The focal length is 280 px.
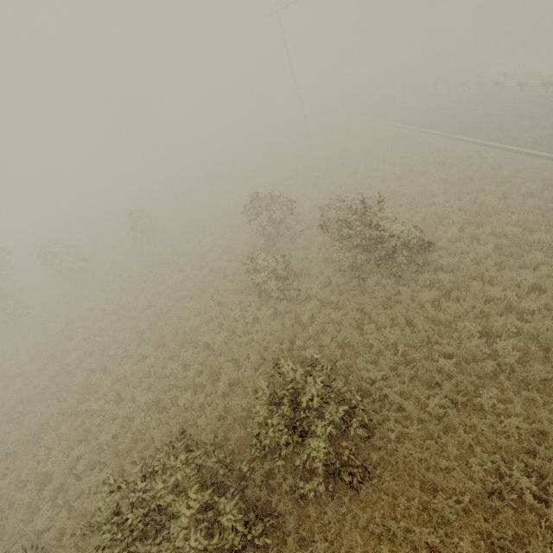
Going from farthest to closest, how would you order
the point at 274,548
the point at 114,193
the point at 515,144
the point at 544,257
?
the point at 114,193 > the point at 515,144 > the point at 544,257 > the point at 274,548

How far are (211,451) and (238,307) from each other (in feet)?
19.3

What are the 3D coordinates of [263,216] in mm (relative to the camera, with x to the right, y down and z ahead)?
(-707, -3168, 14586)

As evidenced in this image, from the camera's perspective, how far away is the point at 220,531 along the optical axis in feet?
17.4

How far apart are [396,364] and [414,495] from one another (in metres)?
3.35

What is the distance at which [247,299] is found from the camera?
41.2 ft

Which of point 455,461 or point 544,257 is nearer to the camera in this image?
point 455,461

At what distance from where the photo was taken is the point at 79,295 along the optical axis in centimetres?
1928

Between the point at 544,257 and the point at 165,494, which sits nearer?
the point at 165,494

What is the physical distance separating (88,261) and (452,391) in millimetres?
27095

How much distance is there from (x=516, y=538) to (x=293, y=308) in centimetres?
831

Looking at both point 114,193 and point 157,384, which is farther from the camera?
point 114,193

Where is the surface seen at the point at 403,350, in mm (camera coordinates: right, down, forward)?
(4084, 2367, 8859)

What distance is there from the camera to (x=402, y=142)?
21.9 m

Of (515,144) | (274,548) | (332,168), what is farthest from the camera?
(332,168)

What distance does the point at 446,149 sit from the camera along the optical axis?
55.6 ft

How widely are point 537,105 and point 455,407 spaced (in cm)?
2215

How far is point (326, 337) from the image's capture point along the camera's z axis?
971cm

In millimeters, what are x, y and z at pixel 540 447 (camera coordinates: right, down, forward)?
(5407, 3496, 5664)

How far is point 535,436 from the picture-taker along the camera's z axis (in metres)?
6.27
